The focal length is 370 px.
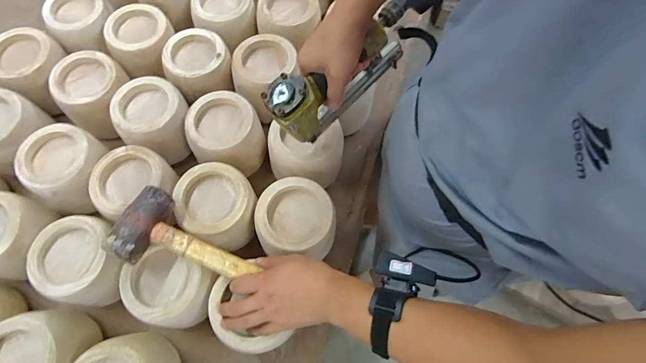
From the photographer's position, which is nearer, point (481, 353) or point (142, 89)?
point (481, 353)

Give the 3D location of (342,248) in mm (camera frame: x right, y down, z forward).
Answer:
(35, 129, 719)

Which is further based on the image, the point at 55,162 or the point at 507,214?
the point at 55,162

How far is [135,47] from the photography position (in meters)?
0.673

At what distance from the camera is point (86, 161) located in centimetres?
58.4

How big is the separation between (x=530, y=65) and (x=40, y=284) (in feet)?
2.118

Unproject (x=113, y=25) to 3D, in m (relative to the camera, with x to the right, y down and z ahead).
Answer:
(-0.408, -0.302, 0.685)

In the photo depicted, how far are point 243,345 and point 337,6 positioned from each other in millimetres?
460

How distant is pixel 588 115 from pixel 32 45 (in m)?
0.845

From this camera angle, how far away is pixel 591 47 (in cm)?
22.8

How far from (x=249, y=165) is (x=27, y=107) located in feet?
1.337

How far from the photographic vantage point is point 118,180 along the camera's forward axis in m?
0.597

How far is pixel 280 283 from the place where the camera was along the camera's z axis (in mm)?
479

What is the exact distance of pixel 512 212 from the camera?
346mm

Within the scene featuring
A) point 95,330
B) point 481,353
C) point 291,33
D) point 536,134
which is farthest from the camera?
point 291,33

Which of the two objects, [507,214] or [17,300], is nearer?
[507,214]

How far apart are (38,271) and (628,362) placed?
26.44 inches

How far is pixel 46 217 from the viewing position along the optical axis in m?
0.575

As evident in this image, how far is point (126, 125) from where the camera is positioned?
611mm

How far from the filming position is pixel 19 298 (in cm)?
58.3

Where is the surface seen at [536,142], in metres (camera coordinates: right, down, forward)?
(0.158, -0.029, 0.287)

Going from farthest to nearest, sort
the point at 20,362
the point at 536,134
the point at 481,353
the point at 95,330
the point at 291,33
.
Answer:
1. the point at 291,33
2. the point at 95,330
3. the point at 20,362
4. the point at 481,353
5. the point at 536,134

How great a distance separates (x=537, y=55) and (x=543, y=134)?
56 mm
